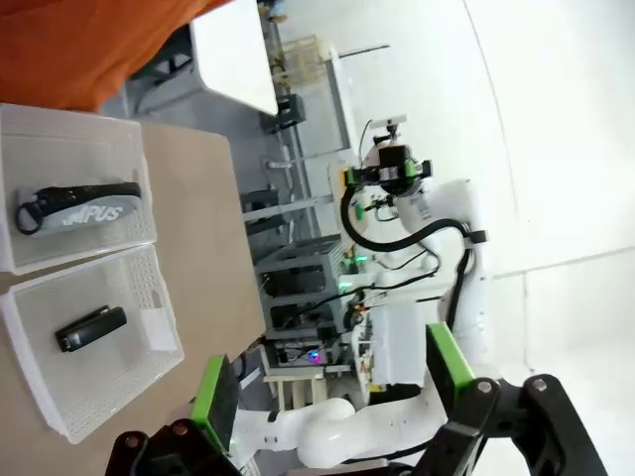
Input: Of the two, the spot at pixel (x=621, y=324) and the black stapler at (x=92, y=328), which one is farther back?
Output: The spot at pixel (x=621, y=324), I'd say.
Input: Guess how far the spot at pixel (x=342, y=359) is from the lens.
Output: I'd say 266 centimeters.
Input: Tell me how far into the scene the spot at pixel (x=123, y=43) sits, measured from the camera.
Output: Depth: 39 centimeters.
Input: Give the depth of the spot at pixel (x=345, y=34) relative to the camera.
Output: It's about 406 centimeters away.
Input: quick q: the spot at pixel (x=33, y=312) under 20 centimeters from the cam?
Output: no
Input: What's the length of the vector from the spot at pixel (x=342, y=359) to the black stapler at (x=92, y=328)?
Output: That's roughly 240 centimeters.
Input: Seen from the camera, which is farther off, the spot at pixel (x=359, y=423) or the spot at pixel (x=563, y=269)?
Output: That's the spot at pixel (x=563, y=269).
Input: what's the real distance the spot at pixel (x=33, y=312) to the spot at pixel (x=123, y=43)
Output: Approximately 39 centimeters.
